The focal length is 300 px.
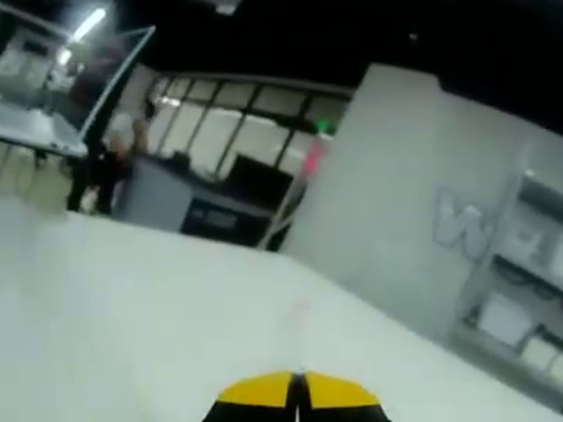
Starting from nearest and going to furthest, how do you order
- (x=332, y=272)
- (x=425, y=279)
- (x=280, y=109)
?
(x=425, y=279) → (x=332, y=272) → (x=280, y=109)

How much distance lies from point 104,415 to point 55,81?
209.15 inches

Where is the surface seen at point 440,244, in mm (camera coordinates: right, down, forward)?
(1349, 272, 2324)

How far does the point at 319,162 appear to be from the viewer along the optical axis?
2.892m

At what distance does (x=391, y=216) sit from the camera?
8.386 ft

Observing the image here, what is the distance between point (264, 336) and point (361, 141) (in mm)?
2585

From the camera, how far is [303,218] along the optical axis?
288.2cm

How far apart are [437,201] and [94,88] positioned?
8.455 feet

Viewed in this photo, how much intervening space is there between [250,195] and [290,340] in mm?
2504

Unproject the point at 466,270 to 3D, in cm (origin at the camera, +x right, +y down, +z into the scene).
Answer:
(154.5, 47.8, 217.2)

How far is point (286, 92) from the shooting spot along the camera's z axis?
4.007m

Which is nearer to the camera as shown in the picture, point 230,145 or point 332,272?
point 332,272

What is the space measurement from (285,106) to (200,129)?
60.79 inches

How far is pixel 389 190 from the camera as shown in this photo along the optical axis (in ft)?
8.507

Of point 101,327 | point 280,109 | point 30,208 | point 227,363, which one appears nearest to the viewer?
point 101,327

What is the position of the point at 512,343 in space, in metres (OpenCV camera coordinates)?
(1.669, 0.932, 1.569)

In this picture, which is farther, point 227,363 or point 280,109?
point 280,109

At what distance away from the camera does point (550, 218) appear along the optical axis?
1738mm

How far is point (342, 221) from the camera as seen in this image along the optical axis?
8.963ft

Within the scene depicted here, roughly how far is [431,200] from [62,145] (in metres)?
2.618

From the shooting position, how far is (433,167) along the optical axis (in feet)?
8.029

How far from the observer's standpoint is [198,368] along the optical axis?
291 mm
